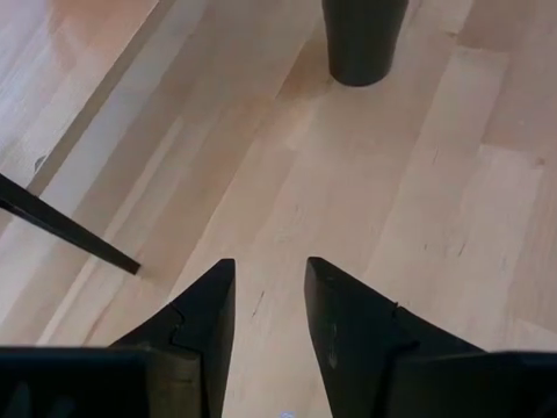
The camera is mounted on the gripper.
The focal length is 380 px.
Sideways adjustment for the black frame rail at (49, 215) in metres? Round it.
left by 0.13m

How far ahead of the fingertips is the black frame rail at (49, 215), measured along the gripper's pointing direction in metres? Round it.
approx. 0.12m

